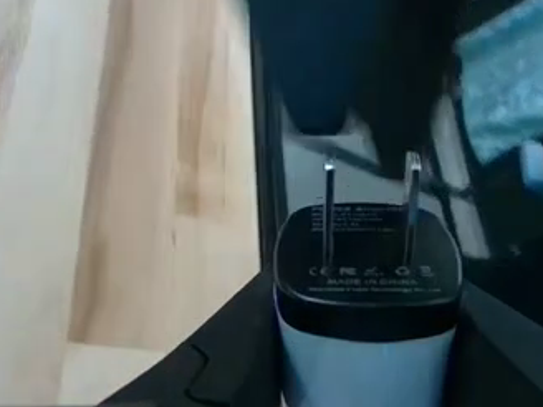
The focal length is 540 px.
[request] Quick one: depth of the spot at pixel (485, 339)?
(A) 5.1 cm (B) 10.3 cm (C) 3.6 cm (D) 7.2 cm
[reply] (D)
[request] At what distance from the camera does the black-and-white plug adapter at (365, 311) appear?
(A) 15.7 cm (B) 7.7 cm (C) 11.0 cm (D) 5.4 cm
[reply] (B)
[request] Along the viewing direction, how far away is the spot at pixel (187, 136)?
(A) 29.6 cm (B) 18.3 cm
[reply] (A)
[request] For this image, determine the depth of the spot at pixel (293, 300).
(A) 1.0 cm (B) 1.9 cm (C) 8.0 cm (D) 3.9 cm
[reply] (C)
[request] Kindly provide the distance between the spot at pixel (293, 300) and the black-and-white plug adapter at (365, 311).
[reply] 1.1 cm
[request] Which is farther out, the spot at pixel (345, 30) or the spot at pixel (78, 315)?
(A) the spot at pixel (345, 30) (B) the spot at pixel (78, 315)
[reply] (B)
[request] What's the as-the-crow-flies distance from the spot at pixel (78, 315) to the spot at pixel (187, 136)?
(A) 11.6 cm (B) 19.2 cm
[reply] (A)
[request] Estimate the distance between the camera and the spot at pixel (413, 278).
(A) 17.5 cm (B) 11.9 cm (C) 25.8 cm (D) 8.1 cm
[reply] (D)
